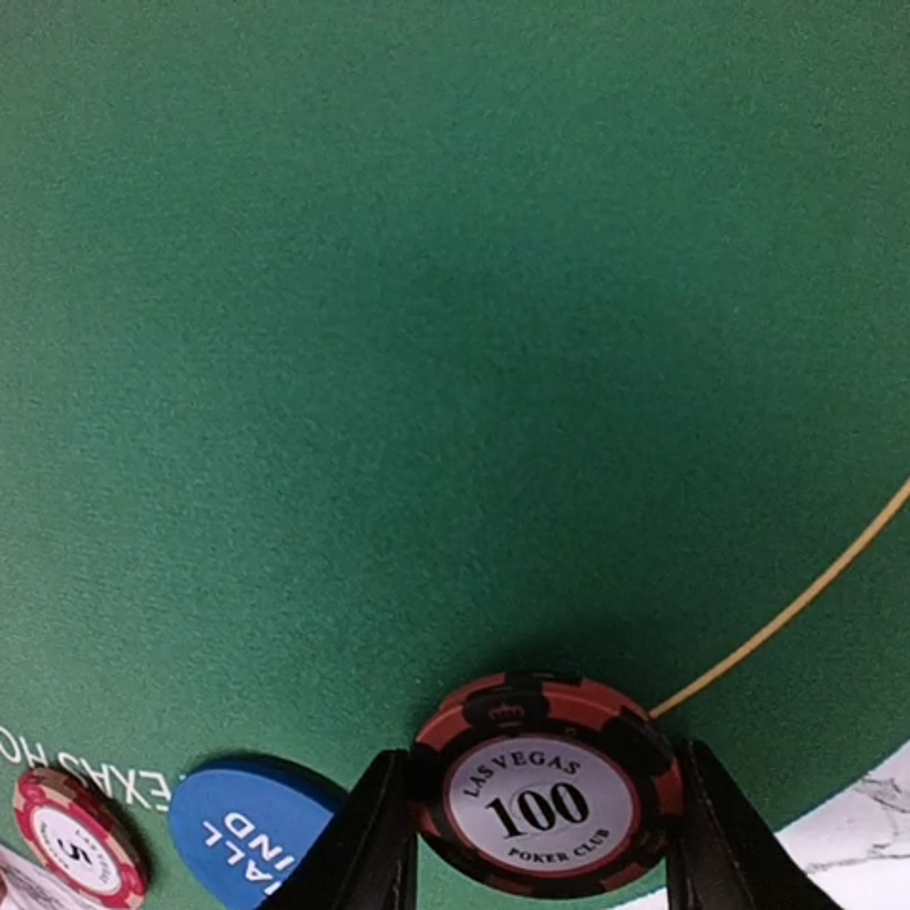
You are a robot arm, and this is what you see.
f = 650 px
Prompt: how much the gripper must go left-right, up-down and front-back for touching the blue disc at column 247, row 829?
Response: 5.5 centimetres left, 2.1 centimetres down, 0.2 centimetres back.

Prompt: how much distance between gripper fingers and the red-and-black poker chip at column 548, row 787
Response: ~1.5 centimetres.

